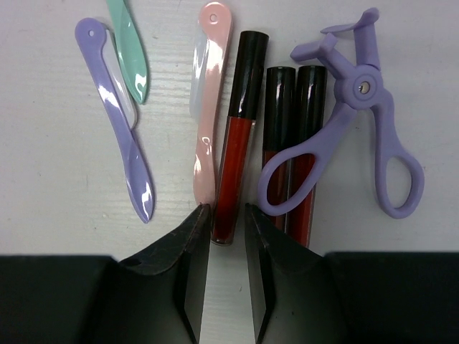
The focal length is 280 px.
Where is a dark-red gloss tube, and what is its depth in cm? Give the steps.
Position in the image: (249, 69)
Endpoints: (223, 244), (255, 32)
Span in the image = sqrt((255 - 223)^2 + (244 - 32)^2) = 214 px
Real span ≈ 10.3 cm
Depth = focal length * real span / span in the image = 280 * 10.3 / 214 = 13.5 cm
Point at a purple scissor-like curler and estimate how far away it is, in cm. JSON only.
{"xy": [359, 87], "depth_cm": 12.1}
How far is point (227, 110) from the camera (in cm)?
14.1
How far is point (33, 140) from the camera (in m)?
0.153
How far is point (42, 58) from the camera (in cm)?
14.3
